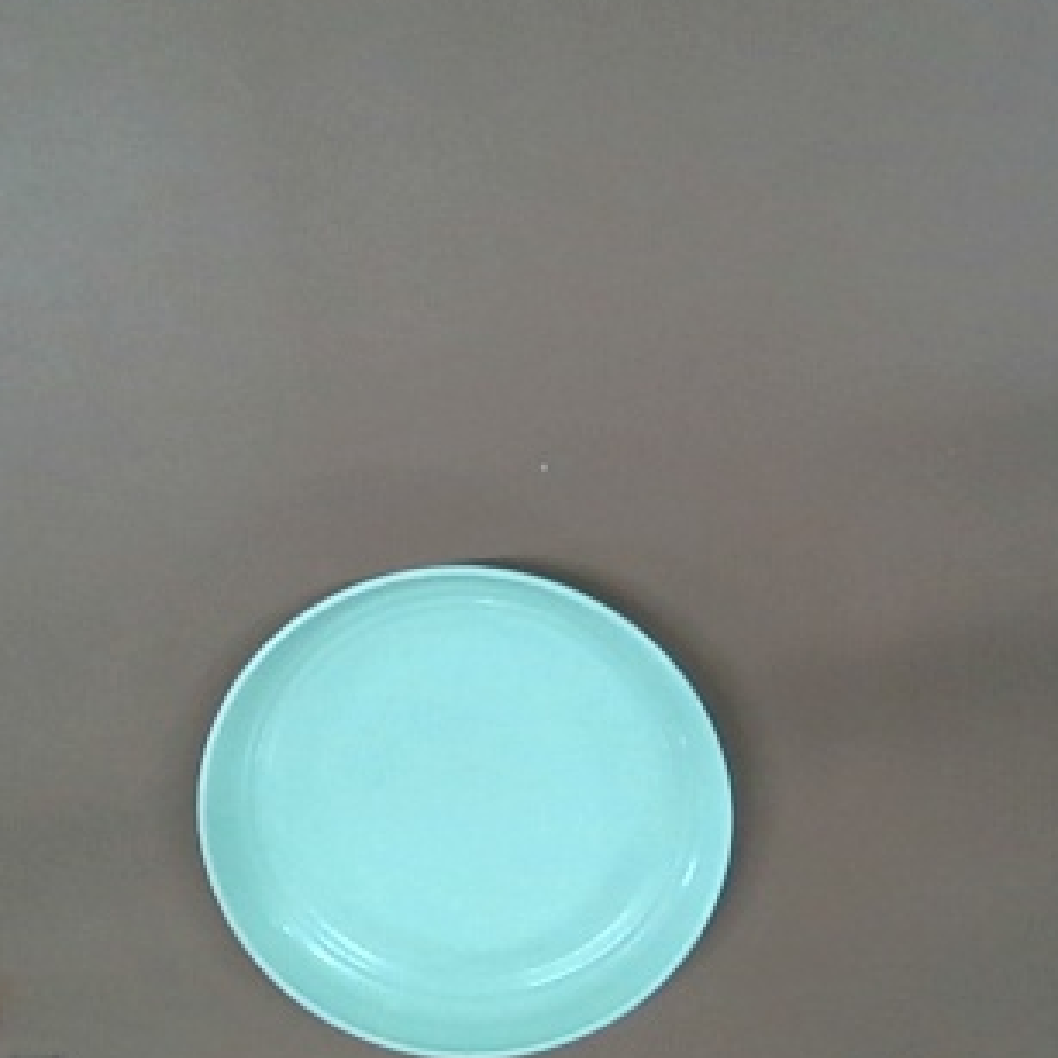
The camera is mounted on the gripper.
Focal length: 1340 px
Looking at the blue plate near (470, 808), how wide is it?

19.6 centimetres

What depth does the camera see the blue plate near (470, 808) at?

51.7 centimetres

